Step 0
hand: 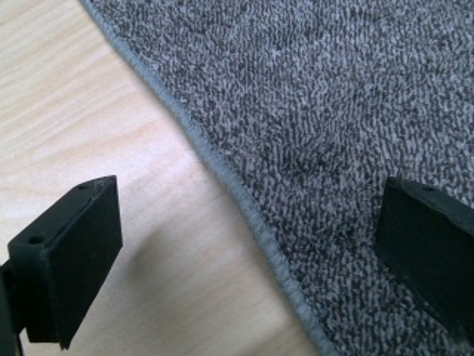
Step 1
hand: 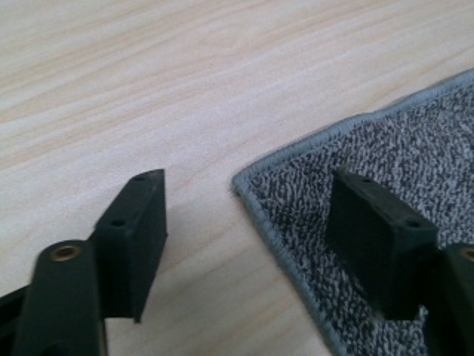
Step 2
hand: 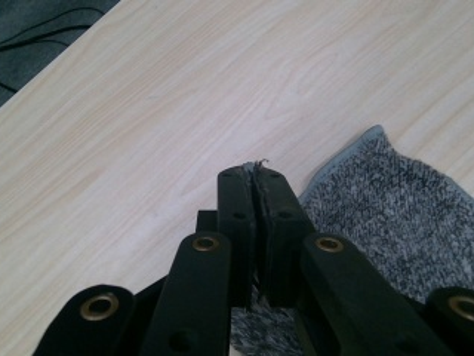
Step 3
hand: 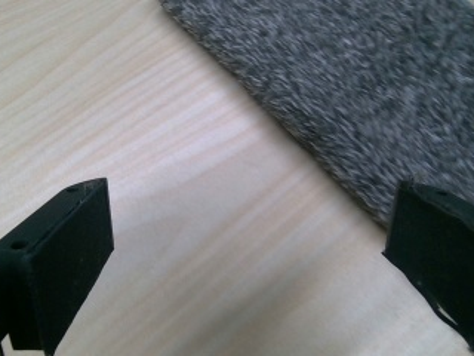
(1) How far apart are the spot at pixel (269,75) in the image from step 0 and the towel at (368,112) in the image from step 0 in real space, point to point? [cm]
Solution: I'd say 3.6 centimetres.
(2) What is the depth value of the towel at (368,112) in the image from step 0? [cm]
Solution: Looks like 10.7 centimetres.
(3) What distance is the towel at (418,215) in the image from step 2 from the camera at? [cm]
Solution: The towel at (418,215) in the image from step 2 sits about 17.4 centimetres away.
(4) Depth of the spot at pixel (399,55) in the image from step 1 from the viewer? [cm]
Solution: 14.9 centimetres from the camera.
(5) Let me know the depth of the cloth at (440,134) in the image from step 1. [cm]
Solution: The cloth at (440,134) in the image from step 1 sits about 13.7 centimetres away.
